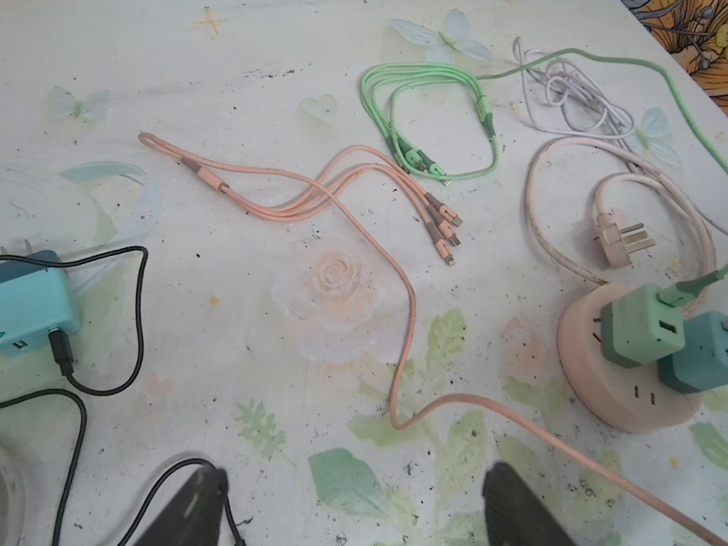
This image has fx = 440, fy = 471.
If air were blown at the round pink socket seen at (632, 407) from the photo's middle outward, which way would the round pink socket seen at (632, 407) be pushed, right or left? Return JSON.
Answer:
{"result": "right"}
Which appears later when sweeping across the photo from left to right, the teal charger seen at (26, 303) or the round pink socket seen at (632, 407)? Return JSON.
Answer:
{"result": "the round pink socket"}
